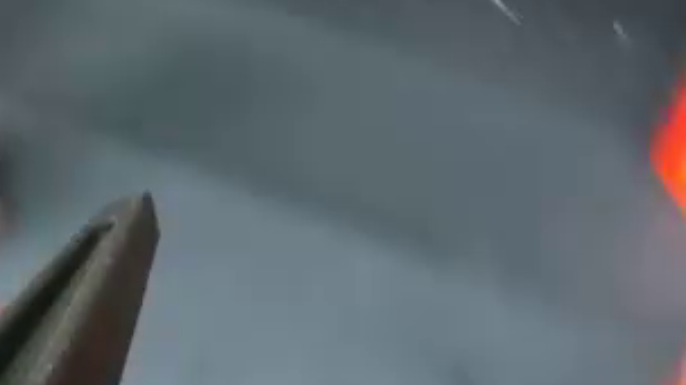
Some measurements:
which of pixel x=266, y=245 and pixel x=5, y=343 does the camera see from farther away Pixel x=266, y=245
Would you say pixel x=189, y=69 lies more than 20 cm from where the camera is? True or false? True
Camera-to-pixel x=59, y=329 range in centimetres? Around 9.1 cm
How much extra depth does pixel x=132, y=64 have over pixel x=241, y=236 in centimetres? Around 8.2 cm
